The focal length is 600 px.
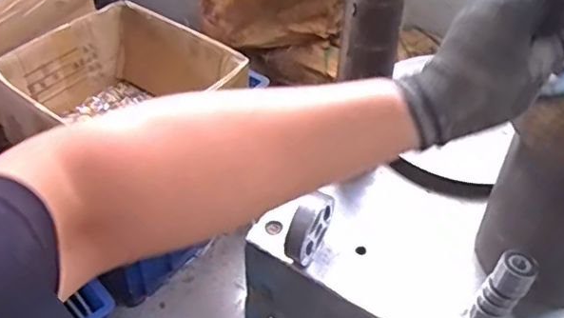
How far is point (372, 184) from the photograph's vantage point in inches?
30.08

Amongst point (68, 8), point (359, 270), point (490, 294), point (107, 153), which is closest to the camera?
point (107, 153)

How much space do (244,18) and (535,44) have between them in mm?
958

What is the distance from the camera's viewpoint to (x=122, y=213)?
354mm

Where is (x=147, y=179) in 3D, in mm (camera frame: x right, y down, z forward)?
(-78, 12, 354)

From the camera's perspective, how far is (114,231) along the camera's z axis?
36.0 centimetres

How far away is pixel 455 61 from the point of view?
41.5cm

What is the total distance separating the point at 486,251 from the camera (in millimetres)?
637

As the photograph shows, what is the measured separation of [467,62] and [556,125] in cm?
13.7

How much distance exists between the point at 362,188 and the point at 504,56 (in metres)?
0.377

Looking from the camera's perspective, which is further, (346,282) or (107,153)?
(346,282)

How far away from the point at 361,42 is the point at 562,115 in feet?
0.761

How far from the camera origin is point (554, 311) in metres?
0.637

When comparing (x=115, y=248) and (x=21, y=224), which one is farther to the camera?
(x=115, y=248)

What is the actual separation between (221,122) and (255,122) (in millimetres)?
21

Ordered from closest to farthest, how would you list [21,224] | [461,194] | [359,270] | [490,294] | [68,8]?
1. [21,224]
2. [490,294]
3. [359,270]
4. [461,194]
5. [68,8]

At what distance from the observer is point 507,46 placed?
0.403 meters

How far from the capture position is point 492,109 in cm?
41.1

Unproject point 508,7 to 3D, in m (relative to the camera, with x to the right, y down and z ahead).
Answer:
(0.152, -0.102, 0.401)

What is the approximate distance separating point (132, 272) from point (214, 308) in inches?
6.57

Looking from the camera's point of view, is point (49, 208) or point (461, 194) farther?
point (461, 194)

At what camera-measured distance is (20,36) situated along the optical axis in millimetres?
1042

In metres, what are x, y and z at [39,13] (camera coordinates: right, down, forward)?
(-0.424, -0.254, 1.053)
